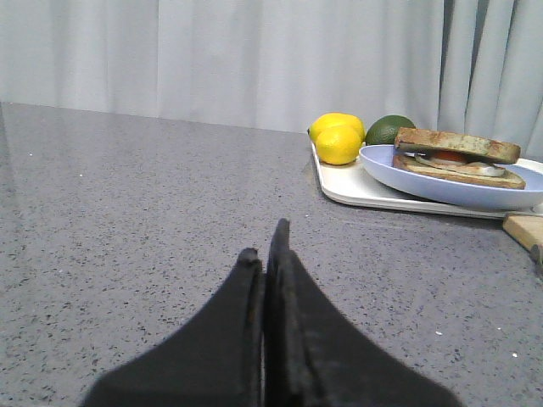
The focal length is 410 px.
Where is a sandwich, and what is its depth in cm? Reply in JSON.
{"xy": [456, 157], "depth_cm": 50.4}
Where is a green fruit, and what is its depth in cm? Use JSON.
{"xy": [383, 131], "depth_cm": 63.1}
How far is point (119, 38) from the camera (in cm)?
72.9
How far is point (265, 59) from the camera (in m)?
0.743
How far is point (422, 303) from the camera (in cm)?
30.0
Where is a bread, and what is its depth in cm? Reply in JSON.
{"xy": [413, 140], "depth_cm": 49.8}
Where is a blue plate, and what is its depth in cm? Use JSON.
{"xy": [468, 195], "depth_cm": 42.8}
